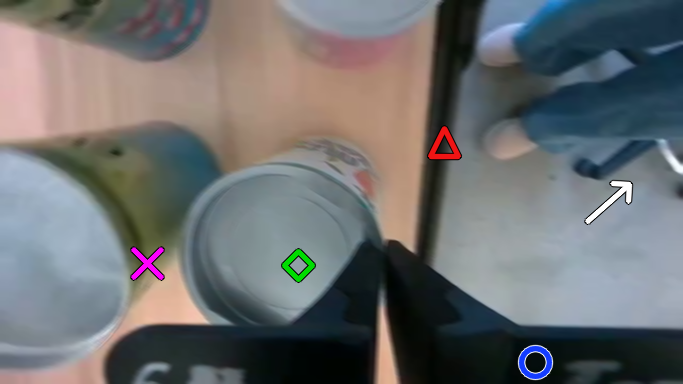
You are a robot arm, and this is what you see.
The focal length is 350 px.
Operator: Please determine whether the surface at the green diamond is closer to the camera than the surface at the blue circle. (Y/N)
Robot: N
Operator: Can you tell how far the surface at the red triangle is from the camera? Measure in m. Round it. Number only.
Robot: 0.24
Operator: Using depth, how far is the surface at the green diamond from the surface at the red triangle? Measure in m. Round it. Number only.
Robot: 0.16
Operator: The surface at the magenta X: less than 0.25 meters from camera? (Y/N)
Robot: Y
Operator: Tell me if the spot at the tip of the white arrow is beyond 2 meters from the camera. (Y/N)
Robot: N
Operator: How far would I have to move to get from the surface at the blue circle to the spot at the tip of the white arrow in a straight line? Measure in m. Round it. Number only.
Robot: 1.47
